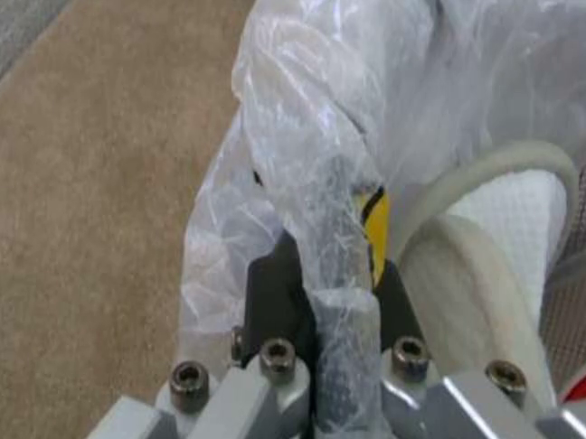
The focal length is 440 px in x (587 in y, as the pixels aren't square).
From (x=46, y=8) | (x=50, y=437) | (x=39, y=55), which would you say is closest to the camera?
(x=50, y=437)

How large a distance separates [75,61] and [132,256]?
300mm

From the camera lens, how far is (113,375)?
402mm

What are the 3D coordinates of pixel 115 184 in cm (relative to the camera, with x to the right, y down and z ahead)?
(-21.8, -3.2, 53.4)

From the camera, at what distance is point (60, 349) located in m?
0.402

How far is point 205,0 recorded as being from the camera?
84.8 cm

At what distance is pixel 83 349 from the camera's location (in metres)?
0.408

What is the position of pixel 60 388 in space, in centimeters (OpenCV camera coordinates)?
(-21.1, 11.5, 38.2)

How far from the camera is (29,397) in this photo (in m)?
0.371

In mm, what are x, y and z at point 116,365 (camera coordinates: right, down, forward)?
(-169, 105, 409)

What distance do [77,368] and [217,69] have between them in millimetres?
447

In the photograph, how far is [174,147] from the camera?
1.965 ft

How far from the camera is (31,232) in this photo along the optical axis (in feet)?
1.523

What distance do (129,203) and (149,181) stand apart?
0.129 feet

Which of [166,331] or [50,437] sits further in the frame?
[166,331]

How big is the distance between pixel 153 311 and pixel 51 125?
0.259m

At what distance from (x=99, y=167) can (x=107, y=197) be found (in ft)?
0.136

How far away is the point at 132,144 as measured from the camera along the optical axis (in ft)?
1.903

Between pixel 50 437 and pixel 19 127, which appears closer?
pixel 50 437

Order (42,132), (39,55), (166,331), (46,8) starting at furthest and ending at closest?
(46,8) > (39,55) > (42,132) > (166,331)

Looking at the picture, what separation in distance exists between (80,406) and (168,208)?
211mm

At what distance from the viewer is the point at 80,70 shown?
638mm
